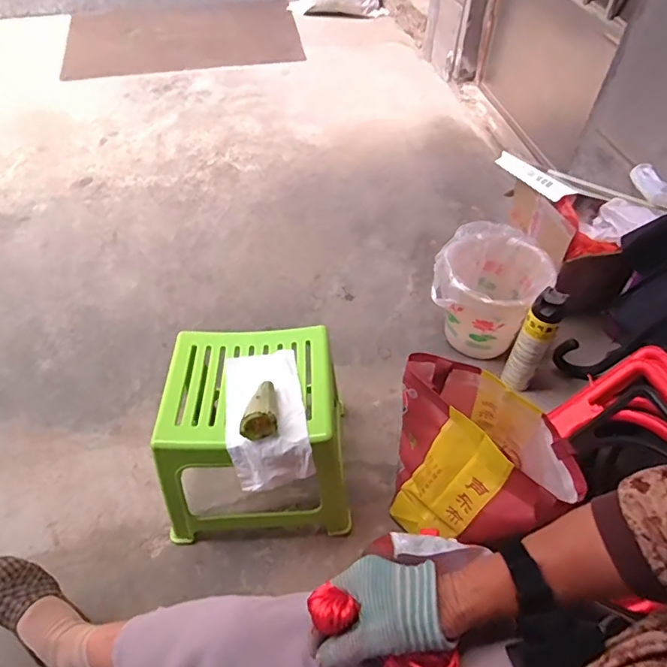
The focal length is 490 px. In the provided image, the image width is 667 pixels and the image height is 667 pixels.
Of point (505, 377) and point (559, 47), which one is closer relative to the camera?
point (505, 377)

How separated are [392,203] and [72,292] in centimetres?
101.2

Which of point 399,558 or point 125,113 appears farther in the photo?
point 125,113

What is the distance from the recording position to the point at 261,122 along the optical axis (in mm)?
1956

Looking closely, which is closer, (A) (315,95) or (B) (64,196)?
(B) (64,196)

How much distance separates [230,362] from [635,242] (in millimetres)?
851

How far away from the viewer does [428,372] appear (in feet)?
2.742

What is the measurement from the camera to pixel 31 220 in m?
1.579

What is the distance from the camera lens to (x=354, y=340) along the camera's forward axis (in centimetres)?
123.7

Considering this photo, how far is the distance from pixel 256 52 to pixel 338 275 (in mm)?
1585

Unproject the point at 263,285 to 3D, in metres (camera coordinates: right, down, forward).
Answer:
(-0.195, -0.133, 1.363)

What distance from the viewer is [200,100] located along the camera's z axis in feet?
6.844

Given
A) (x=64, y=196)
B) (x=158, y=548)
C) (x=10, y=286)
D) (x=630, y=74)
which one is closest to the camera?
(x=158, y=548)

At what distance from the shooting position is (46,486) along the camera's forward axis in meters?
1.022

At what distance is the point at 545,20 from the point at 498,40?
1.034ft

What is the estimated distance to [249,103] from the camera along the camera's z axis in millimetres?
2085

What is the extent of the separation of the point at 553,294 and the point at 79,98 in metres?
2.101

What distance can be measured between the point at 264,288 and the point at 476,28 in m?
1.343

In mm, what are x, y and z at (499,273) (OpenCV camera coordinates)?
(401, -144, 1181)

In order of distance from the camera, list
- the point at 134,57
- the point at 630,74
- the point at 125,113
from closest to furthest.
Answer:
1. the point at 630,74
2. the point at 125,113
3. the point at 134,57

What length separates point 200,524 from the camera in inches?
35.63

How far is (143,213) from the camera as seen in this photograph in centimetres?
161.0

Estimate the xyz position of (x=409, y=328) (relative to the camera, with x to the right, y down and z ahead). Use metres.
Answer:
(0.194, -0.012, 1.248)
